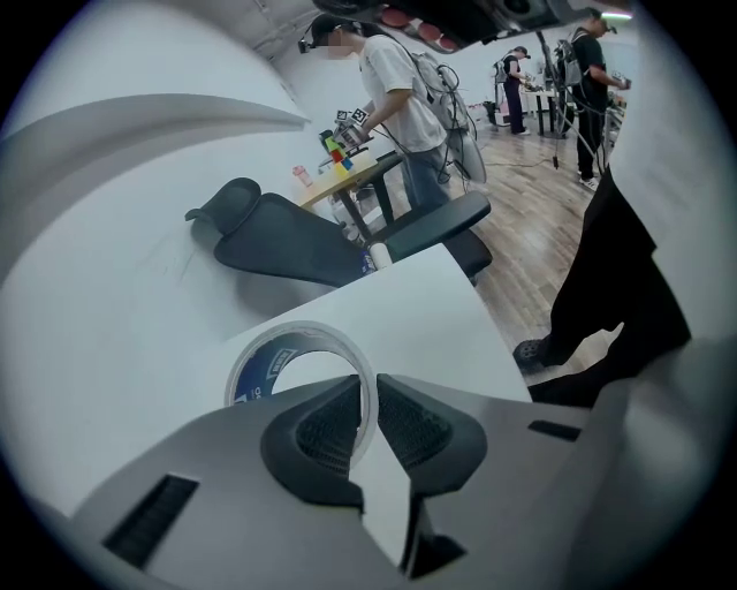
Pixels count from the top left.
The actual distance between pixel (267, 286) and pixel (394, 190) is close to 222.3 centimetres.
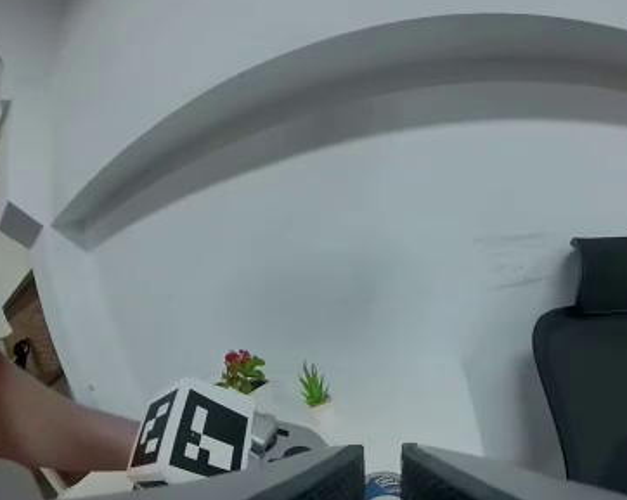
The actual distance between pixel (449, 182) and pixel (440, 364) is close to 42.9 centimetres.
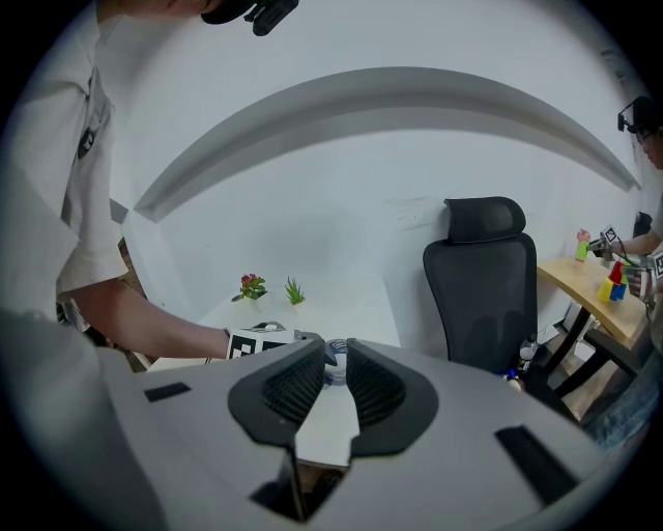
The actual distance between pixel (471, 266) and pixel (204, 210) is close to 117.3 centimetres.
